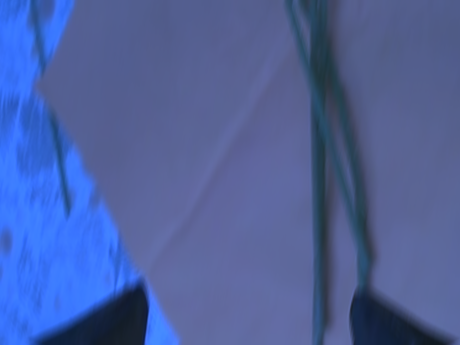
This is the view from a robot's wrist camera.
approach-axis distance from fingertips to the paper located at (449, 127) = 5.0 inches.
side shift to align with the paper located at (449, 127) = 4.1 inches right.
